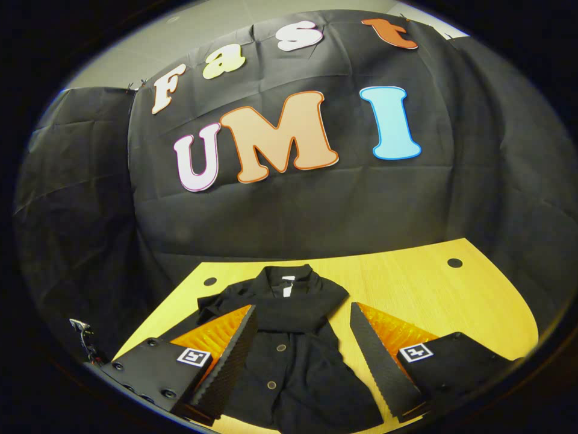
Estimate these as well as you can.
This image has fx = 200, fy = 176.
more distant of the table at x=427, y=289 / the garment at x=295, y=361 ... The table.
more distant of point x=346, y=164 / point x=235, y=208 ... Point x=235, y=208.
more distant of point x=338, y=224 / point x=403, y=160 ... Point x=338, y=224.
